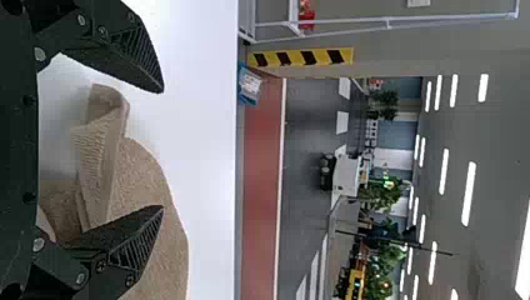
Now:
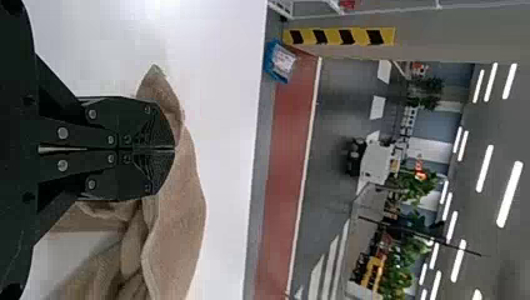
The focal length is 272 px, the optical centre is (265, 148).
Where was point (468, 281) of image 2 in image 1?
[443, 282]
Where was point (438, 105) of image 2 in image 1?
[395, 116]
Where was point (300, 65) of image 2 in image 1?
[266, 87]
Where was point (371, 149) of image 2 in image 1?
[341, 162]
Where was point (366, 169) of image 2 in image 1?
[338, 182]
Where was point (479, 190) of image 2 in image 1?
[441, 193]
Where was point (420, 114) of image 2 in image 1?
[381, 125]
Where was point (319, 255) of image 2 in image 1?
[301, 276]
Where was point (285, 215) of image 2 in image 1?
[264, 238]
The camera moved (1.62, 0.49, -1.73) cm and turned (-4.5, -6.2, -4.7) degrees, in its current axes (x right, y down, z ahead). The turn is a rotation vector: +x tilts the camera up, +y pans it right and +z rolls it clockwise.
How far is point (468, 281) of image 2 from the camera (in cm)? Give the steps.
Match in image 1: (443, 282)
Lens distortion: small
Without the rotation = (443, 282) rotated by (4.5, 6.2, 4.7) degrees = (469, 281)
Shift in x = 469 - 468 = 1 px, too small to triangulate
Estimated depth ~ 585.7 cm
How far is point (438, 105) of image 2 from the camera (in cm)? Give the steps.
Match in image 1: (395, 116)
Lens distortion: small
Without the rotation = (395, 116) rotated by (4.5, 6.2, 4.7) degrees = (438, 104)
Shift in y = 104 - 105 = -1 px, too small to triangulate
Estimated depth ~ 1246.3 cm
